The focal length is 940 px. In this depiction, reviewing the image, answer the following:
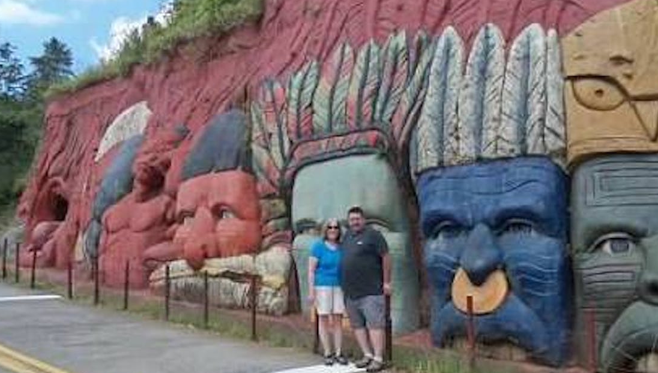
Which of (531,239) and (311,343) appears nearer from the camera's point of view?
(531,239)

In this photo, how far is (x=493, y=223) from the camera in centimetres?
961

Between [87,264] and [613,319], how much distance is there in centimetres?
1483

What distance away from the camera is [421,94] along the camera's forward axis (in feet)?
36.7

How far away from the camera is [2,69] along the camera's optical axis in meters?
68.6

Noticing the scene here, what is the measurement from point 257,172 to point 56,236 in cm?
1188

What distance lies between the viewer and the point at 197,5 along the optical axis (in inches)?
926

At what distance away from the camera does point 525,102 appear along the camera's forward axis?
976cm

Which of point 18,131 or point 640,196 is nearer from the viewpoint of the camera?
point 640,196

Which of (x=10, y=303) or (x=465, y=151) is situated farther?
(x=10, y=303)

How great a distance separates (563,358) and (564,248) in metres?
1.06

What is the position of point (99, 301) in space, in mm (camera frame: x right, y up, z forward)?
(-4075, -2054, 16734)

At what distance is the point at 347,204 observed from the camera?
38.5 ft

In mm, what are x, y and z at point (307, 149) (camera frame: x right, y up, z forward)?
(-292, 507, 12879)

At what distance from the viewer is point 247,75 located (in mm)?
16020

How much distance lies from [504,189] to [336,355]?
2.50 meters

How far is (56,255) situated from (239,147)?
1103cm

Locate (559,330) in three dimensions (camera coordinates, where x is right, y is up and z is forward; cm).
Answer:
(222, -138, 889)

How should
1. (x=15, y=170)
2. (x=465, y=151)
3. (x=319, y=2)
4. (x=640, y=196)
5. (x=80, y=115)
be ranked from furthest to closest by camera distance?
1. (x=15, y=170)
2. (x=80, y=115)
3. (x=319, y=2)
4. (x=465, y=151)
5. (x=640, y=196)

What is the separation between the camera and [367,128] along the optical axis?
1182cm

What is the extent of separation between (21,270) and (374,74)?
49.2 ft

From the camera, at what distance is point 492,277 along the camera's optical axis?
940cm

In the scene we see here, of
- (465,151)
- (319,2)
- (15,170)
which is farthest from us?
(15,170)
